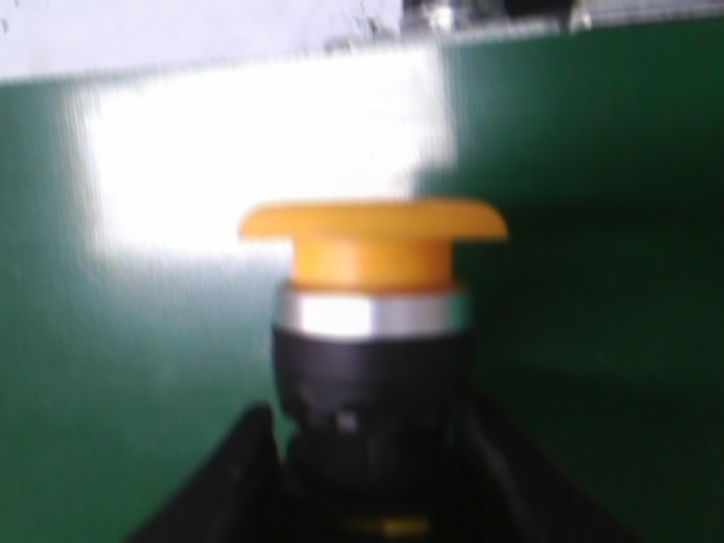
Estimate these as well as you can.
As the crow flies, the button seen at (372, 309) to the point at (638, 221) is 7.5 cm.
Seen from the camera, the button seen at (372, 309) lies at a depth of 9.1 cm.
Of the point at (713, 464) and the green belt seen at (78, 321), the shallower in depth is the point at (713, 464).
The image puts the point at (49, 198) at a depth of 16.5 cm.
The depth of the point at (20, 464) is 17.0 cm.
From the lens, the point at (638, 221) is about 14.1 cm away.
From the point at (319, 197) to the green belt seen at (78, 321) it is 6.4 cm.
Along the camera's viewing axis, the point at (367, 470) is 9.3 cm out.
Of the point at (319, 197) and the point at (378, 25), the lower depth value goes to the point at (319, 197).
